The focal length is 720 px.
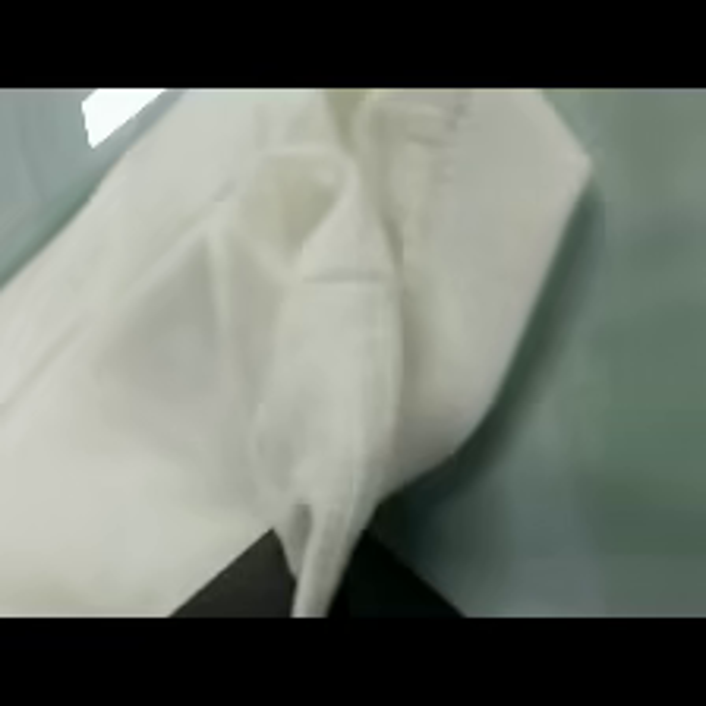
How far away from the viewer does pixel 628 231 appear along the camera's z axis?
0.123 metres

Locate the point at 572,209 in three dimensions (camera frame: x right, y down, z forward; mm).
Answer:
(47, -33, 129)

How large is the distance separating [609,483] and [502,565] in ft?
0.098

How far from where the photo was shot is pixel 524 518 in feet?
0.476

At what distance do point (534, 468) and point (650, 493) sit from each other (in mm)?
22

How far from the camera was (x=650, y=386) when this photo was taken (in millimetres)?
125

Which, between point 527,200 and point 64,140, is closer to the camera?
point 527,200

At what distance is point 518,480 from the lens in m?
0.145

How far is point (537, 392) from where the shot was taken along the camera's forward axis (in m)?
0.139

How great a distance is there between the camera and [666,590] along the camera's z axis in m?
0.128

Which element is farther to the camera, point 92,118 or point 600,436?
point 92,118

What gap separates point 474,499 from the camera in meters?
0.152

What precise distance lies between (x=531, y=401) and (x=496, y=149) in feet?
0.159

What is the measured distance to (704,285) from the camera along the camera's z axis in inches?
4.61

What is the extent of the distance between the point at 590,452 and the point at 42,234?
0.198 m

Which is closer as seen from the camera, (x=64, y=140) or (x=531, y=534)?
(x=531, y=534)

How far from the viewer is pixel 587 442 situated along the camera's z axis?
13.4cm

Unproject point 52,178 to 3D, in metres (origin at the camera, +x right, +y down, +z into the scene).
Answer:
(-0.086, -0.072, 0.244)

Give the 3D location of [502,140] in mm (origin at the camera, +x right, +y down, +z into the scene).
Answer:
(37, -47, 135)

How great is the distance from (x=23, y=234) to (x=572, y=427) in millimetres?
207
